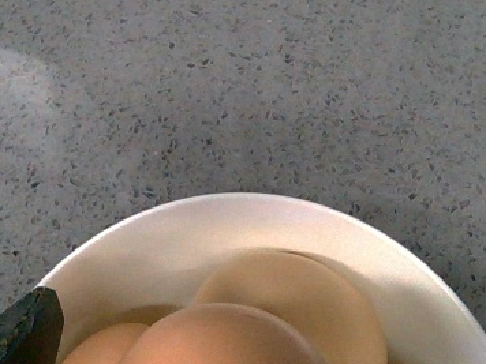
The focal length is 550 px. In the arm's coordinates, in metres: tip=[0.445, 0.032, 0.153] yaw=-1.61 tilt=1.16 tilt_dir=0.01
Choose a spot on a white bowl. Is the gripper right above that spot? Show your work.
White bowl: at (243, 207)
Where the gripper would land: (272, 305)
Gap right in the picture ~ -0.006 m
Gap up in the picture ~ 0.035 m
Picture right, in the arm's axes = (cos(yaw), sin(yaw)) = (cos(-1.61), sin(-1.61)) = (-0.039, -0.999)
Picture up, in the arm's axes = (-sin(yaw), cos(yaw)) = (0.999, -0.039)
Move = gap right * picture right + gap up * picture up = -0.006 * (-0.039, -0.999) + 0.035 * (0.999, -0.039) = (0.035, 0.005) m
New position = tip + move = (0.445, 0.032) + (0.035, 0.005) = (0.480, 0.037) m
Distance to move = sqrt(0.035**2 + 0.005**2) = 0.035 m
Lined up (within 0.02 m)? 0.035 >= 0.02, so no
